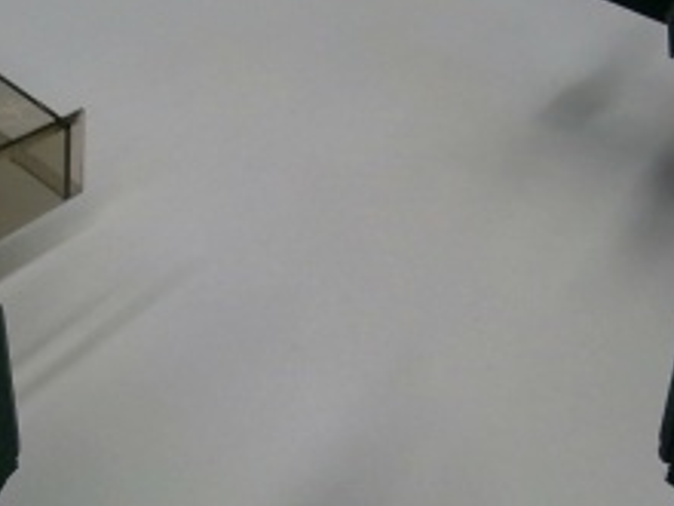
Tell me how far into the scene the spot at pixel [133, 121] sits, measured from the camera.
=> 28.9cm
need distance the spot at pixel [206, 412] to the spot at pixel [540, 295]
=> 14.6cm
how far away is the spot at pixel [387, 38] from the camera in this shot
=> 40.7cm
Can you tell if the spot at pixel [632, 302] is closer to the camera than the spot at pixel [206, 412]?
=> Nope
Which is further into the scene, the spot at pixel [559, 378] or the spot at pixel [491, 231]?
=> The spot at pixel [491, 231]
Please determine how far apart the spot at pixel [559, 378] and the spot at pixel [491, 231] are.
=> 7.6cm
So is the spot at pixel [540, 295] further from the camera than 40cm, would you say?
=> Nope
